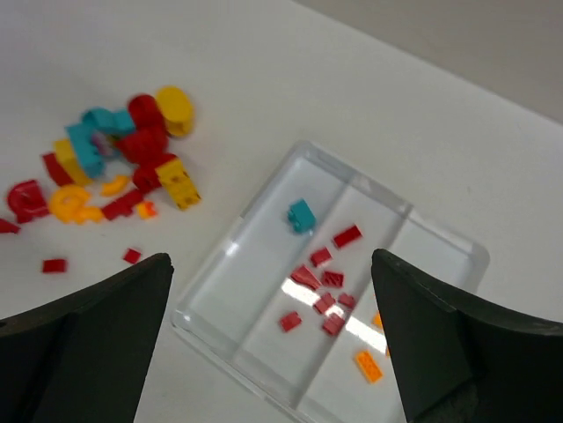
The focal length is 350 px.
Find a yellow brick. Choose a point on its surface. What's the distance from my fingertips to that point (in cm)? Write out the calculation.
Where the fingertips would meet: at (271, 259), depth ≈ 14.9 cm
Yellow brick: at (67, 159), depth ≈ 40.6 cm
Forward = object depth - fingertip depth = 40.6 - 14.9 = 25.7 cm
Right of the fingertips ≈ -24.9 cm
Down from the fingertips ≈ -8.4 cm
Distance = sqrt(forward^2 + right^2 + down^2) = sqrt(25.7^2 + (-24.9)^2 + (-8.4)^2) = 36.8 cm
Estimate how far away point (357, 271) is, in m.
0.41
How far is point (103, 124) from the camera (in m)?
0.41
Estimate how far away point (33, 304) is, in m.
0.41
